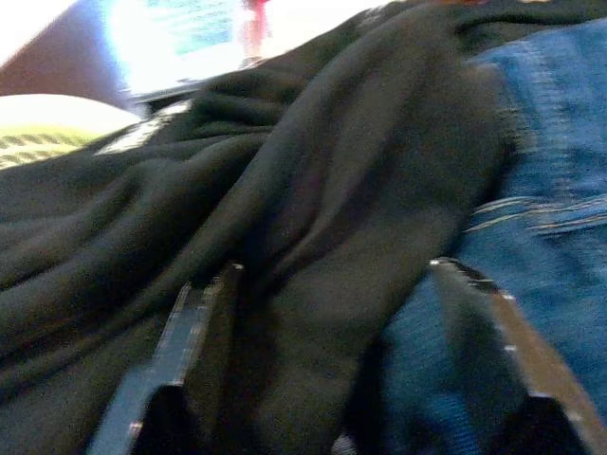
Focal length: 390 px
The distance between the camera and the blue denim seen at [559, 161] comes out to 14.4 cm.
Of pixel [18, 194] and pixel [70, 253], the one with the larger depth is pixel [18, 194].
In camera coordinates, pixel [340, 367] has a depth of 9.9 cm.
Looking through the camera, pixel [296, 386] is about 9.5 cm away.
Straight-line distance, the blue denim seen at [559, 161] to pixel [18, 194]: 18.7 cm.
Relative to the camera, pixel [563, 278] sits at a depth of 13.1 cm.
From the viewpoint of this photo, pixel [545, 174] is 14.5 cm away.
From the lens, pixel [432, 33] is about 11.9 cm away.
